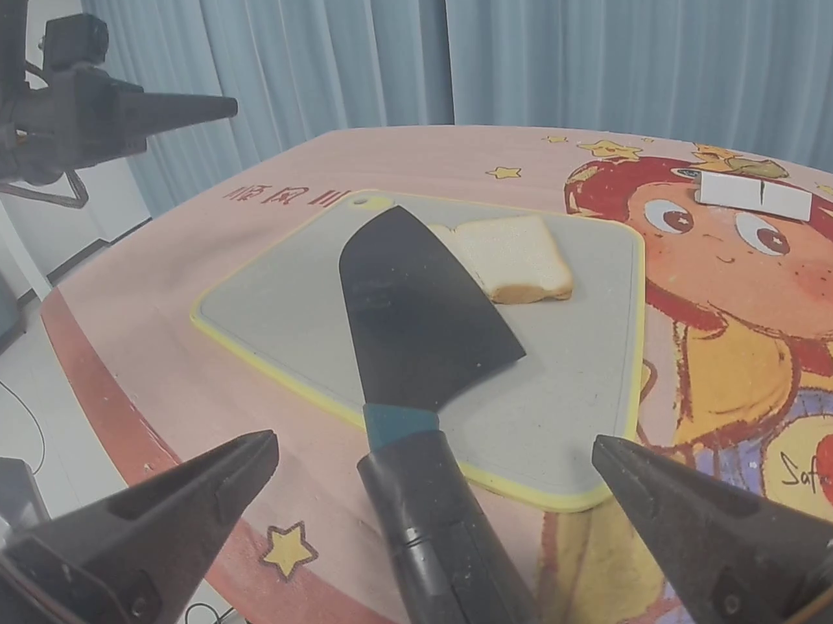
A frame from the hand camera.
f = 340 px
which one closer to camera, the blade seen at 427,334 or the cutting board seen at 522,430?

The cutting board

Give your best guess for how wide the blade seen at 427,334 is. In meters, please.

0.07 meters

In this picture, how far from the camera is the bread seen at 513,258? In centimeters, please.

19 centimeters

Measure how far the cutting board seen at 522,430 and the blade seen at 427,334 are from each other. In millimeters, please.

59 millimeters

